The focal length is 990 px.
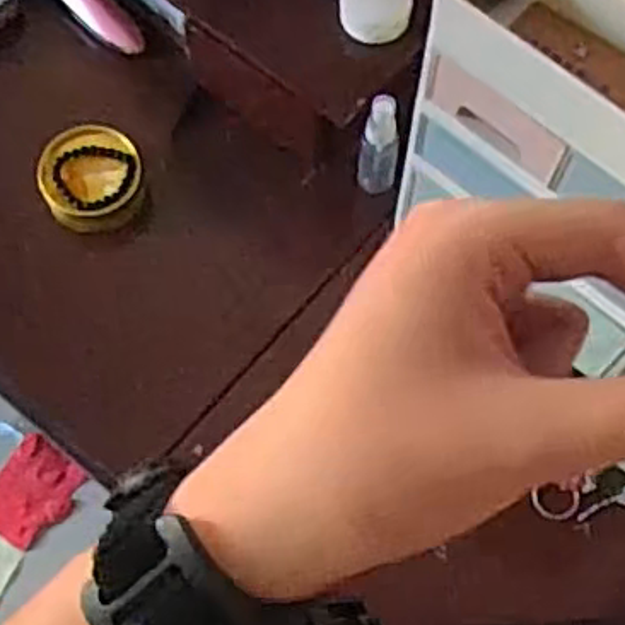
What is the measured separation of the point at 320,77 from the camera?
0.82 meters

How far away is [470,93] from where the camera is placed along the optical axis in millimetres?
601

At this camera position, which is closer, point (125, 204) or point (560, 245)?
point (560, 245)

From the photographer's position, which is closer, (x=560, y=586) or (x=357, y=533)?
(x=357, y=533)

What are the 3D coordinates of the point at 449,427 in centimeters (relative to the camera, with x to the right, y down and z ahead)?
(3.0, 2.5, 21.5)

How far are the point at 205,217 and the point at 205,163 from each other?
0.05 m

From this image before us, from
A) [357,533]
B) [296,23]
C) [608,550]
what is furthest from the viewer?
[296,23]

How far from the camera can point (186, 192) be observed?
0.85m

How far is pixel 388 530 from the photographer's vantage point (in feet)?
0.71

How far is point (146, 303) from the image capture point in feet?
2.65

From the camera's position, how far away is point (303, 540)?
21.6 cm

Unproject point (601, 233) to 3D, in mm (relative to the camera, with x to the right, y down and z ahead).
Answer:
(66, -18, 226)

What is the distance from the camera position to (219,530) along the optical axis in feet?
0.73

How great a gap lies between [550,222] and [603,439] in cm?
5.0

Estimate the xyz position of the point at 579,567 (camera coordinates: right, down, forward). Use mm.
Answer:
(204, 195, 741)

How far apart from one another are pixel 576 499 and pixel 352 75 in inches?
14.99

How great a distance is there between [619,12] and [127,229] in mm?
428

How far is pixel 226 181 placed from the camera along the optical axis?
84.6 cm

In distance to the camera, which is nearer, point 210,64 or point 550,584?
point 550,584

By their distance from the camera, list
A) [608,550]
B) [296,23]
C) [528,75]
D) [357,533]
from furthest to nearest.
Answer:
[296,23], [608,550], [528,75], [357,533]

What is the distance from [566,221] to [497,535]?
570 mm

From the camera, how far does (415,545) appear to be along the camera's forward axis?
217 mm

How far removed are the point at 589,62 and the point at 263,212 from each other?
33.8cm
